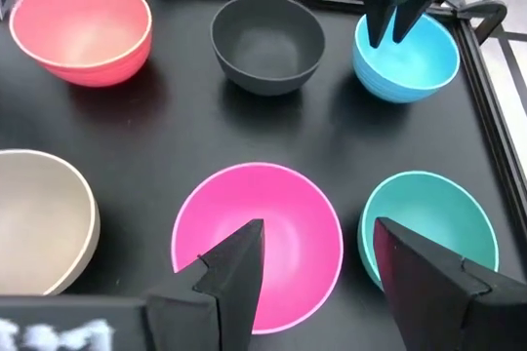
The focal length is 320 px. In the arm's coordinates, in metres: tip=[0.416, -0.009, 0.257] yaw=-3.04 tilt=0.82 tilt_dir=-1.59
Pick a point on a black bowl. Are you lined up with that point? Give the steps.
Black bowl: at (268, 39)
Going straight down, the gripper lands at: (272, 293)
Gap right in the picture ≈ -0.012 m
Gap up in the picture ≈ 0.348 m
Picture right, in the arm's axes = (cos(yaw), sin(yaw)) = (cos(-3.04), sin(-3.04)) = (-0.995, -0.101)
Picture up, in the arm's axes = (-sin(yaw), cos(yaw)) = (0.101, -0.995)
Move = gap right · picture right + gap up · picture up = -0.012 · (-0.995, -0.101) + 0.348 · (0.101, -0.995) = (0.047, -0.345) m
Target = tip + move = (0.416, -0.009) + (0.047, -0.345) = (0.463, -0.354) m
Length of the move = √(0.047² + (-0.345)²) = 0.348 m
Lined up (within 0.02 m)? 0.348 ≥ 0.02, so no
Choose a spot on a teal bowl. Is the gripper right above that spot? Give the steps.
Teal bowl: at (418, 198)
Going straight down, the gripper lands at: (272, 293)
Gap right in the picture ≈ 0.172 m
Gap up in the picture ≈ 0.109 m
Picture right, in the arm's axes = (cos(yaw), sin(yaw)) = (cos(-3.04), sin(-3.04)) = (-0.995, -0.101)
Picture up, in the arm's axes = (-sin(yaw), cos(yaw)) = (0.101, -0.995)
Move = gap right · picture right + gap up · picture up = 0.172 · (-0.995, -0.101) + 0.109 · (0.101, -0.995) = (-0.160, -0.126) m
Target = tip + move = (0.416, -0.009) + (-0.160, -0.126) = (0.256, -0.135) m
Length of the move = √((-0.160)² + (-0.126)²) = 0.204 m
Lined up (within 0.02 m)? 0.204 ≥ 0.02, so no
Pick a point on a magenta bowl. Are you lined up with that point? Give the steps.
Magenta bowl: at (258, 189)
Going straight down, the gripper lands at: (272, 293)
Gap right in the picture ≈ -0.018 m
Gap up in the picture ≈ 0.098 m
Picture right, in the arm's axes = (cos(yaw), sin(yaw)) = (cos(-3.04), sin(-3.04)) = (-0.995, -0.101)
Picture up, in the arm's axes = (-sin(yaw), cos(yaw)) = (0.101, -0.995)
Move = gap right · picture right + gap up · picture up = -0.018 · (-0.995, -0.101) + 0.098 · (0.101, -0.995) = (0.028, -0.096) m
Target = tip + move = (0.416, -0.009) + (0.028, -0.096) = (0.444, -0.105) m
Length of the move = √(0.028² + (-0.096)²) = 0.100 m
Lined up (within 0.02 m)? 0.100 ≥ 0.02, so no
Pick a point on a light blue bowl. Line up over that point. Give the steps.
Light blue bowl: at (405, 69)
Going straight down, the gripper lands at: (272, 293)
Gap right in the picture ≈ 0.199 m
Gap up in the picture ≈ 0.326 m
Picture right, in the arm's axes = (cos(yaw), sin(yaw)) = (cos(-3.04), sin(-3.04)) = (-0.995, -0.101)
Picture up, in the arm's axes = (-sin(yaw), cos(yaw)) = (0.101, -0.995)
Move = gap right · picture right + gap up · picture up = 0.199 · (-0.995, -0.101) + 0.326 · (0.101, -0.995) = (-0.165, -0.344) m
Target = tip + move = (0.416, -0.009) + (-0.165, -0.344) = (0.251, -0.353) m
Length of the move = √((-0.165)² + (-0.344)²) = 0.382 m
Lined up already (within 0.02 m)? 0.382 ≥ 0.02, so no
